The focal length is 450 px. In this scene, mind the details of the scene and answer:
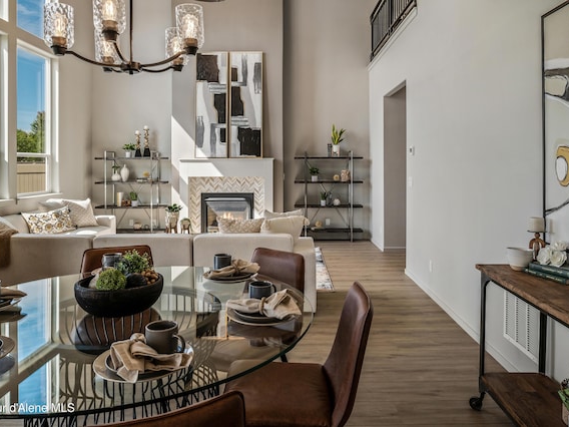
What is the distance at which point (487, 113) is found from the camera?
3.15 meters

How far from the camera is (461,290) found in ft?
12.1

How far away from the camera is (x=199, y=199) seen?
7902mm

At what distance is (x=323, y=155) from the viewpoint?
27.3ft

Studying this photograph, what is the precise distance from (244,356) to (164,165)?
7.38m

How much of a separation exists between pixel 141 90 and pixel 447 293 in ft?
21.5

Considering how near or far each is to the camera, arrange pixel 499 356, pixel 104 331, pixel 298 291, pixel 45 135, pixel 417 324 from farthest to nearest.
pixel 45 135
pixel 417 324
pixel 499 356
pixel 298 291
pixel 104 331

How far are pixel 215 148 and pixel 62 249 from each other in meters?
4.19

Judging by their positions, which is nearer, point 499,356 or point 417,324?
point 499,356

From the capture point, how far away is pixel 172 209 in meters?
7.06

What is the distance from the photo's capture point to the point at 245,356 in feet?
4.53

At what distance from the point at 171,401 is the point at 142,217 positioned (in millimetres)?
6262

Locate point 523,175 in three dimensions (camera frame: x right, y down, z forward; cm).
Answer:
(143, -22, 267)

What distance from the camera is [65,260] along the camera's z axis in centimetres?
389

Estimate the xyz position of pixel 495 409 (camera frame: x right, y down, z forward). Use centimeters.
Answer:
(114, 106, 243)

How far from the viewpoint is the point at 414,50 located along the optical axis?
5.06 m

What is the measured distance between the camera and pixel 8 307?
5.92 ft

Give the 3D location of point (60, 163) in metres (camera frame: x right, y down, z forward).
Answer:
(-3.59, -0.80, 7.33)

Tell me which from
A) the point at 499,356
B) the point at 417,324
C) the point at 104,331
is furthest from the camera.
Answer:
the point at 417,324

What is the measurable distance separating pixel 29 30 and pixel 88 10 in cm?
171

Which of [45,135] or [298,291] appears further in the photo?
[45,135]

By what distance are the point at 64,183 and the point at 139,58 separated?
8.76 feet

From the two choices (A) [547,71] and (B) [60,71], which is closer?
(A) [547,71]
